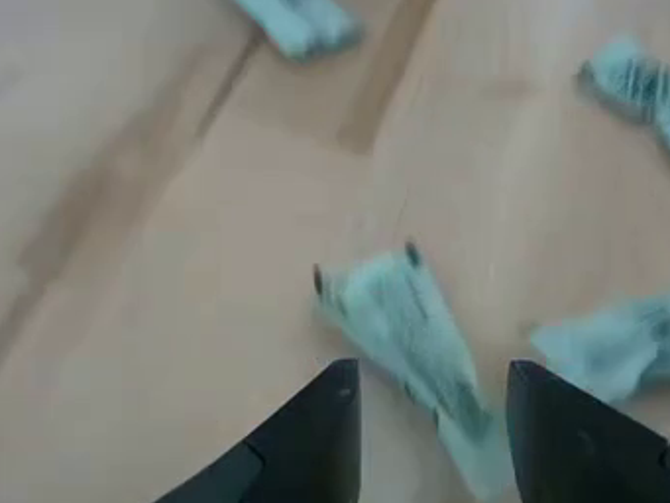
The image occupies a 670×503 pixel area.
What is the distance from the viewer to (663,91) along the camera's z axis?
0.19m

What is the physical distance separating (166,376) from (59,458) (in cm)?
2.6

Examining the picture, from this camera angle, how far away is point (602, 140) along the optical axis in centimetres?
18.4

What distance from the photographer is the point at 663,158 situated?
182 mm

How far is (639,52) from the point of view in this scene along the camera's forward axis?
0.633 feet

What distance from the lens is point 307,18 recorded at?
0.19 meters

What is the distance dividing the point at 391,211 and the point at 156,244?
0.06m

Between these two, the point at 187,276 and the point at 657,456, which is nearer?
the point at 657,456

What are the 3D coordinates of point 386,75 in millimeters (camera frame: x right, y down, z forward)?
(16, -52, 191)

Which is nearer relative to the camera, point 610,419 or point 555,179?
point 610,419

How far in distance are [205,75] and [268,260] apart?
2.51 inches

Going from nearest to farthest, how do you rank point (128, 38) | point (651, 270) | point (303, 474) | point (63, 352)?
point (303, 474) → point (63, 352) → point (651, 270) → point (128, 38)

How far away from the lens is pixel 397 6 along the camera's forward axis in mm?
208

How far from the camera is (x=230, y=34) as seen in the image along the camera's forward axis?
19.6 cm

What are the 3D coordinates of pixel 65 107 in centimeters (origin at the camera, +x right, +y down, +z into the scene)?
(-7.2, -3.9, 17.7)

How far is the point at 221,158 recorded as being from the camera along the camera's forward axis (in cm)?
17.2

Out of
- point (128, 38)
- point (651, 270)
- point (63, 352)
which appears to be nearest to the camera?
point (63, 352)

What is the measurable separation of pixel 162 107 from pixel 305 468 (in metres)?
0.14

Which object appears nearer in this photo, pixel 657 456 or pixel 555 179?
pixel 657 456

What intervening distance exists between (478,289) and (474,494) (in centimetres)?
4.9

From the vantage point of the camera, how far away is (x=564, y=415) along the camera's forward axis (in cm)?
8.0

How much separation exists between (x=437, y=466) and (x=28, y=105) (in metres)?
0.14

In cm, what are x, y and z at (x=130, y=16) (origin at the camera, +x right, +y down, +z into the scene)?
(-6.0, -7.0, 19.6)
